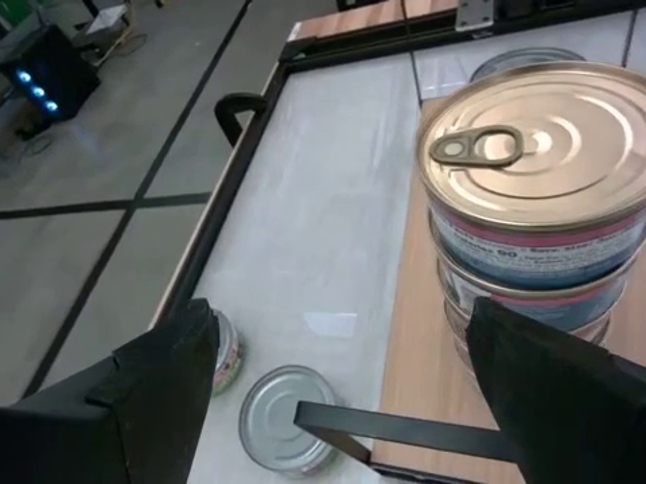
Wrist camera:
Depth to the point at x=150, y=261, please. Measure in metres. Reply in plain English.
1.98 m.
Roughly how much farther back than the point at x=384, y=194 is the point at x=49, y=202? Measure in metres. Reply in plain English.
Roughly 2.11 m.
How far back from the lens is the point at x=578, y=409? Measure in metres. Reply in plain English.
It's about 0.07 m away.
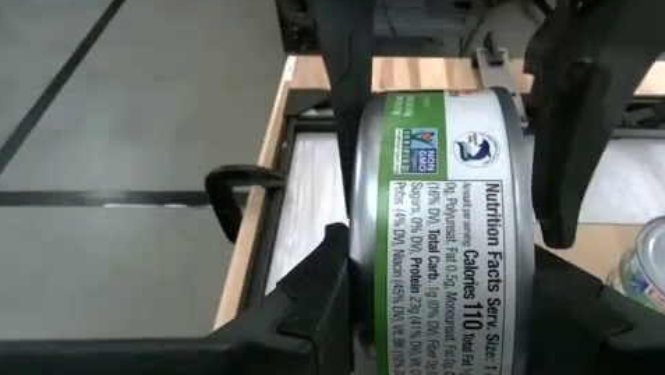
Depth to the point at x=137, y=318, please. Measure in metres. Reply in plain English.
1.44 m.
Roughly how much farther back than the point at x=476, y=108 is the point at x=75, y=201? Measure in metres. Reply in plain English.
Roughly 1.69 m.
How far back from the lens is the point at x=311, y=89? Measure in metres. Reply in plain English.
It's about 0.71 m away.
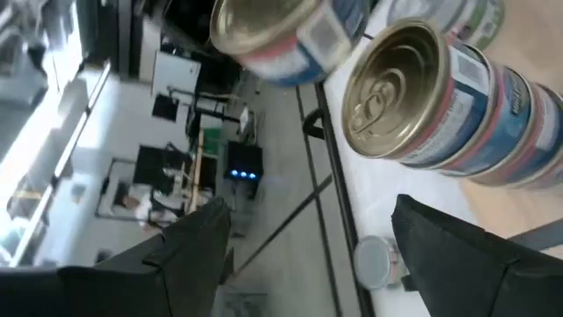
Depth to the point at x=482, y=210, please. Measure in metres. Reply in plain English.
0.32 m.
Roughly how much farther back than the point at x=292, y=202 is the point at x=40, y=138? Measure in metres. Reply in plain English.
Roughly 0.92 m.
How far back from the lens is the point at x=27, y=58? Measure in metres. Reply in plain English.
It's about 3.71 m away.
